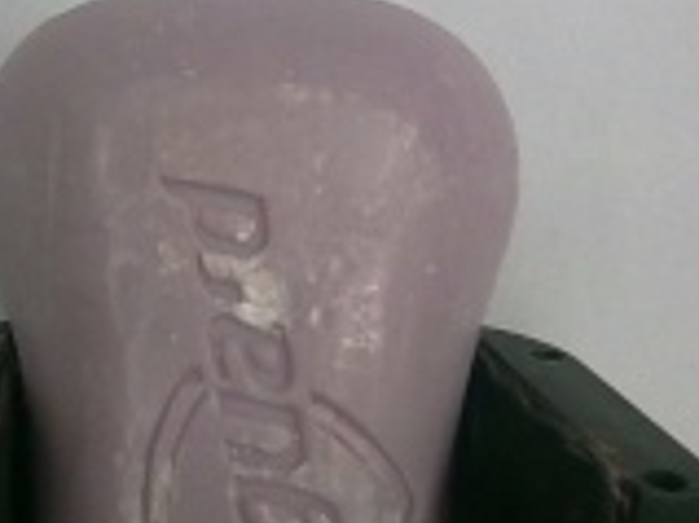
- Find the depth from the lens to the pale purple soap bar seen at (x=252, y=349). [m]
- About 0.08 meters
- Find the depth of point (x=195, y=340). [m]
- About 0.07 meters
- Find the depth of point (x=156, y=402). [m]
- About 0.07 meters
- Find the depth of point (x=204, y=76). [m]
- About 0.08 meters
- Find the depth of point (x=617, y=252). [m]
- About 0.12 meters
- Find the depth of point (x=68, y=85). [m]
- About 0.08 meters
